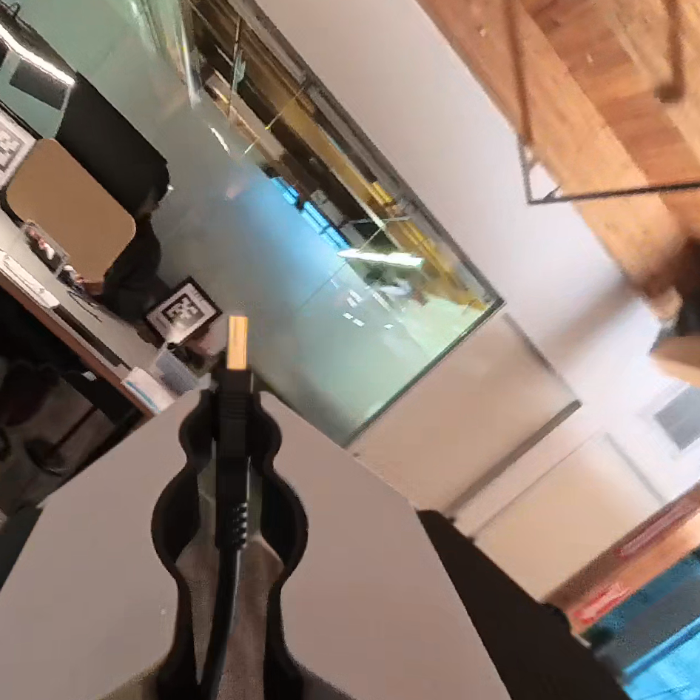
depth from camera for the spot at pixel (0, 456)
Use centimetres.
around 239.8 centimetres
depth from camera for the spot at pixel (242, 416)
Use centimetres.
around 12.7 centimetres
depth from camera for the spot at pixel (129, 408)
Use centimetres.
around 177.0 centimetres
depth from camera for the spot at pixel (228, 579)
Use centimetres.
around 13.6 centimetres
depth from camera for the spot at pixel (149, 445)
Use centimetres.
around 10.5 centimetres
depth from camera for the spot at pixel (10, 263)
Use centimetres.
around 170.4 centimetres
